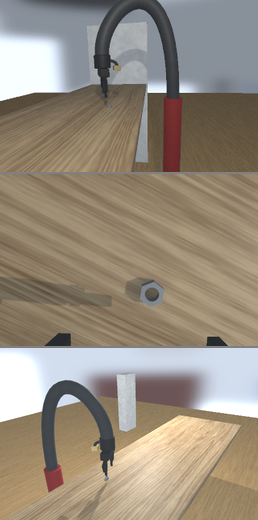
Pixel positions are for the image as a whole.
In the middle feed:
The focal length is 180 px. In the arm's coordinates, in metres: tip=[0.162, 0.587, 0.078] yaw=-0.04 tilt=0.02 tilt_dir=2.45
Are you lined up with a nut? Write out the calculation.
Nut: at (154, 299)
Where the gripper would land: (140, 310)
Offset right in the image ≈ 0.012 m
Offset up in the image ≈ 0.012 m
Image right, in the arm's axes = (cos(yaw), sin(yaw)) = (cos(-0.04), sin(-0.04)) = (0.999, -0.040)
Image up, in the arm's axes = (-sin(yaw), cos(yaw)) = (0.040, 0.999)
Move = offset right × image right + offset up × image up = 0.012 × (0.999, -0.040) + 0.012 × (0.040, 0.999) = (0.012, 0.012) m
Target = tip + move = (0.162, 0.587) + (0.012, 0.012) = (0.174, 0.599) m
Length of the move = √(0.012² + 0.012²) = 0.017 m
Lined up (within 0.02 m)? 0.017 < 0.02, so yes
